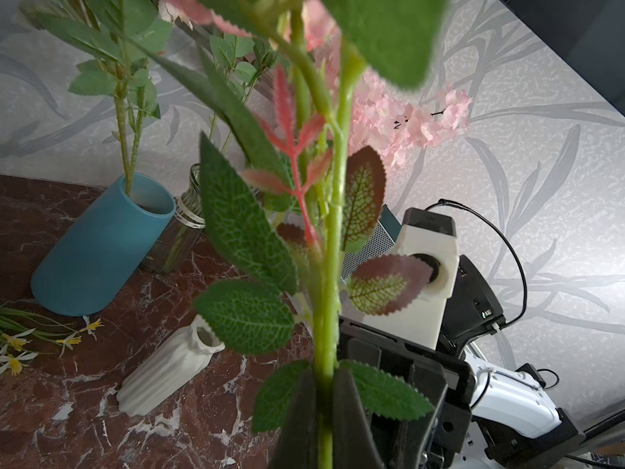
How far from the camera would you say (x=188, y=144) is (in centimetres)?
65.8

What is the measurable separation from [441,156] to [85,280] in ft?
2.638

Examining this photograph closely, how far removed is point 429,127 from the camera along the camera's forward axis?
0.542 meters

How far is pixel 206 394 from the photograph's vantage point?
1.588 feet

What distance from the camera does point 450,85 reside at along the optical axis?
71.3cm

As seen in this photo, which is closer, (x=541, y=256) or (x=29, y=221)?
(x=29, y=221)

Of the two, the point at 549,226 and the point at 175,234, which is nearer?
the point at 175,234

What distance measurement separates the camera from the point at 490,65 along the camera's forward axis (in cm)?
66.7

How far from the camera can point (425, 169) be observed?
0.745m

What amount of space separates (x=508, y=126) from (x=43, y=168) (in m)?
1.019

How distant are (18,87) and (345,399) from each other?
595mm

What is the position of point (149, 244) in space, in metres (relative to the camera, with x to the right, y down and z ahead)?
(-0.225, 0.012, 0.378)

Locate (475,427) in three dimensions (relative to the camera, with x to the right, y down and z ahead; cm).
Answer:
(25.5, 28.0, 39.5)

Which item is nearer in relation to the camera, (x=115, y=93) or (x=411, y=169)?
(x=115, y=93)

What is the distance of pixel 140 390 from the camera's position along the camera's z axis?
36.8 centimetres

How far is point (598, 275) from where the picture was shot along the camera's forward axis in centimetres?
57.4

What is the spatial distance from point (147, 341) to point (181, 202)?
0.230 meters

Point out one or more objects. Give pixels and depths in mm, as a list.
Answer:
- pink flowers (326, 325): 84 mm
